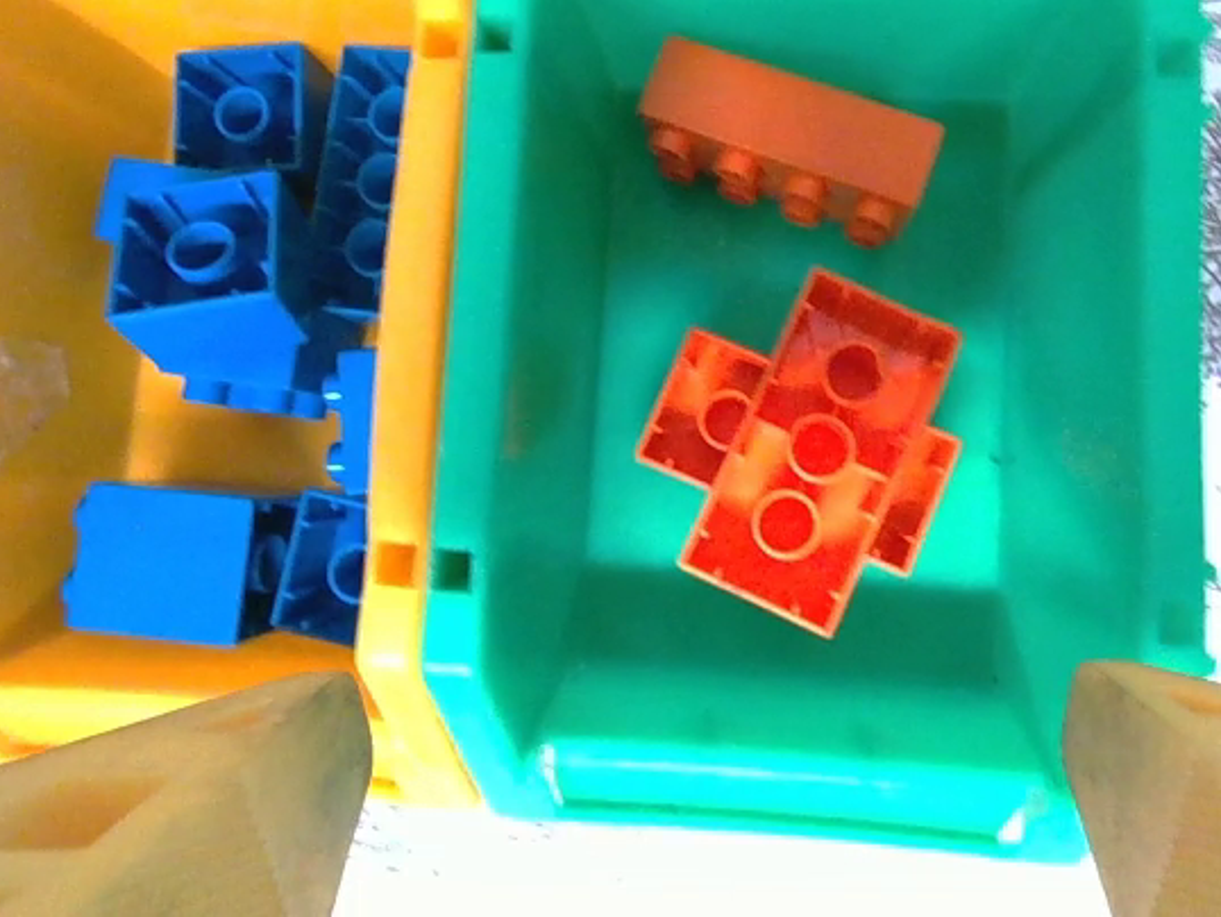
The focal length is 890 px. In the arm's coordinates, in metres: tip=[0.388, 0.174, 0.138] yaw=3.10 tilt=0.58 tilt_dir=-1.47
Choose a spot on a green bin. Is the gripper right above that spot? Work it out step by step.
Green bin: at (516, 280)
Spot straight below the gripper: (747, 615)
Offset right in the picture: about -0.035 m
Offset up in the picture: about 0.058 m
Picture right, in the arm's axes = (cos(yaw), sin(yaw)) = (cos(3.10), sin(3.10)) = (-0.999, 0.042)
Picture up, in the arm's axes = (-sin(yaw), cos(yaw)) = (-0.042, -0.999)
Move = offset right * picture right + offset up * picture up = -0.035 * (-0.999, 0.042) + 0.058 * (-0.042, -0.999) = (0.033, -0.059) m
Target = tip + move = (0.388, 0.174) + (0.033, -0.059) = (0.421, 0.115) m
Distance to move = sqrt(0.033^2 + (-0.059)^2) = 0.068 m
Lined up (within 0.02 m)? 0.068 >= 0.02, so no
